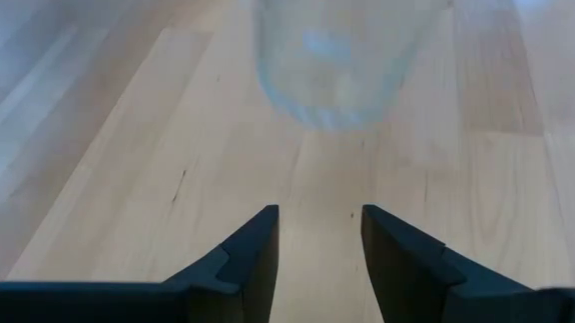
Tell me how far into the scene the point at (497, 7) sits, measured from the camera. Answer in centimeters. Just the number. 24.9
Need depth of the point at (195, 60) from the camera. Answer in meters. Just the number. 0.247
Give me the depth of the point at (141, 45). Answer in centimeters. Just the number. 26.2
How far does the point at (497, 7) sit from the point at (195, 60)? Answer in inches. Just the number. 9.3
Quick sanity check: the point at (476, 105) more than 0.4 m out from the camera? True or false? False.
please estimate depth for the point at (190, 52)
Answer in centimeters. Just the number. 25.2
